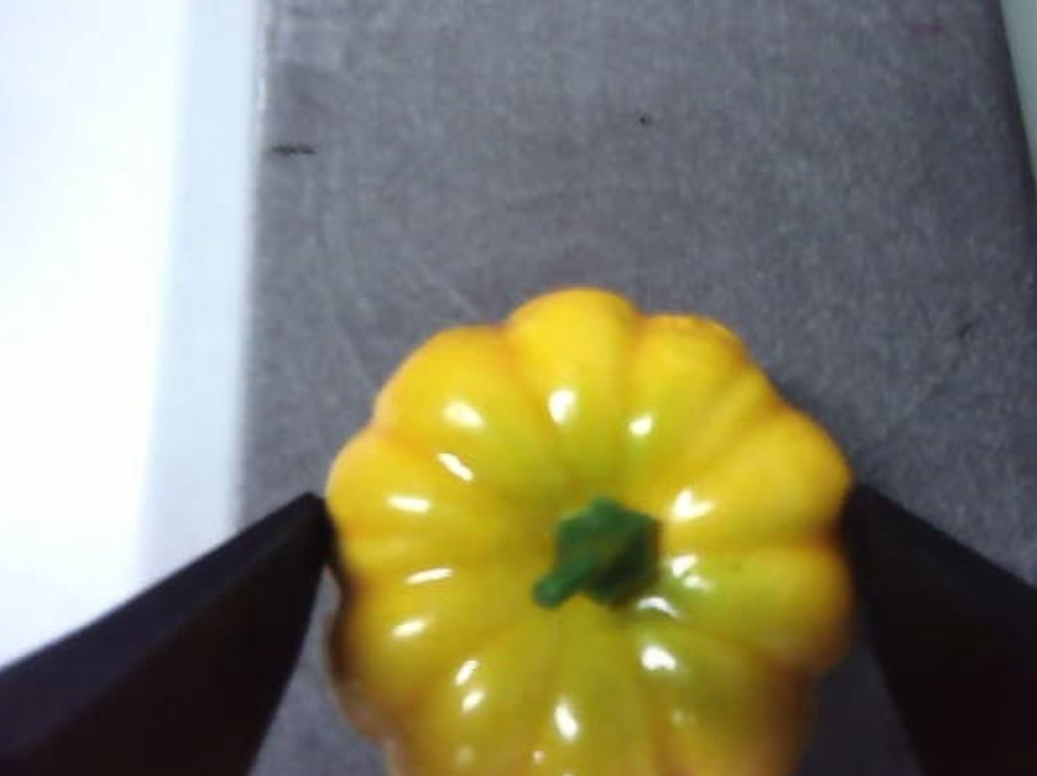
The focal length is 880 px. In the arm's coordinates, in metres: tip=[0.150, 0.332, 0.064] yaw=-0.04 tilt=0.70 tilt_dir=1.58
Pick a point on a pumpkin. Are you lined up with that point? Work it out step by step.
Pumpkin: pixel (593, 608)
Where the gripper would land if it went straight down: (592, 521)
Offset right in the picture ~ 0.000 m
Offset up in the picture ~ -0.012 m
Picture right, in the arm's axes = (cos(yaw), sin(yaw)) = (cos(-0.04), sin(-0.04)) = (0.999, -0.040)
Picture up, in the arm's axes = (-sin(yaw), cos(yaw)) = (0.040, 0.999)
Move = offset right * picture right + offset up * picture up = 0.000 * (0.999, -0.040) + (-0.012) * (0.040, 0.999) = (0.000, -0.012) m
Target = tip + move = (0.150, 0.332) + (0.000, -0.012) = (0.150, 0.320) m
Length of the move = sqrt(0.000**2 + (-0.012)**2) = 0.012 m
Lined up (within 0.02 m)? 0.012 < 0.02, so yes
